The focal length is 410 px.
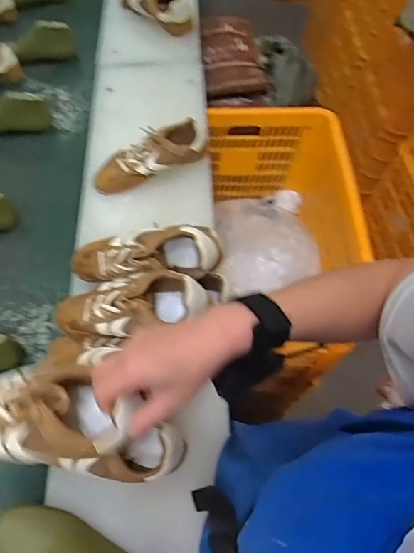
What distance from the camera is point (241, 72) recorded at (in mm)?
1282

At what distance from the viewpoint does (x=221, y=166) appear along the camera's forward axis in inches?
48.75

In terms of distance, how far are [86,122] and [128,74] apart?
16.5 centimetres

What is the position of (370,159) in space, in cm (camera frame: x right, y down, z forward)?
(59.1, -43.5, 175.1)

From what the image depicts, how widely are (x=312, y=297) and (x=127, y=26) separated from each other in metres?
0.966

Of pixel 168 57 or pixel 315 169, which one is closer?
pixel 168 57

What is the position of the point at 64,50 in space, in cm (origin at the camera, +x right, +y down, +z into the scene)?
(-37.1, -57.2, 105.0)

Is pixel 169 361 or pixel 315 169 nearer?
pixel 169 361

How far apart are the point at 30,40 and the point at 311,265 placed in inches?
35.29

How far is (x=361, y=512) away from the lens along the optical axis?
0.651ft

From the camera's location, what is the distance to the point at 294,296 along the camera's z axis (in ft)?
1.267

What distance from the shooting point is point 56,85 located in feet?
3.502

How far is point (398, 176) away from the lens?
1.588 meters

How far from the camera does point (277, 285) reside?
42.30 inches

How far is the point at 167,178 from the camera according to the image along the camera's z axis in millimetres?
782

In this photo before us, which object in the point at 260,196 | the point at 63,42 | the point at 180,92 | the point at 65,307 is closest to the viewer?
the point at 65,307

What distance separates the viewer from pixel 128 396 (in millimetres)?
343

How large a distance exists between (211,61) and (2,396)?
3.925 feet

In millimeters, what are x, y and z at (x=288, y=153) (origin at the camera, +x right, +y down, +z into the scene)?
(207, -332, 1227)

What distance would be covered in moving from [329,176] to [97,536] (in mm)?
1136

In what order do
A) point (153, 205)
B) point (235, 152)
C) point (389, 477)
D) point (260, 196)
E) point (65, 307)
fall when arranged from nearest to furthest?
point (389, 477) < point (65, 307) < point (153, 205) < point (235, 152) < point (260, 196)

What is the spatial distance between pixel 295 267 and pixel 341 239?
11.9cm
